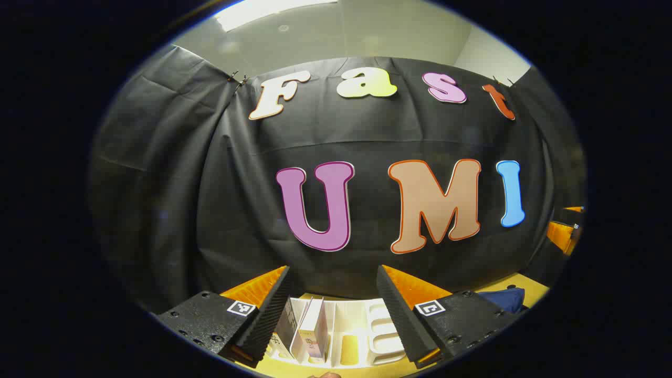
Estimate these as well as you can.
**Tell me how far into the scene the black cloth wall at pixel (220, 174) sits, measured from the camera. (in cm) Just the number.**
54.3

**Tell me how far into the scene the spot at (353, 161) sits, measured from the camera. (in cm) Just the number.**
49.1

**Tell me how far into the scene the spot at (263, 303) sits, measured from the camera. (in cm) Just the number.**
7.6

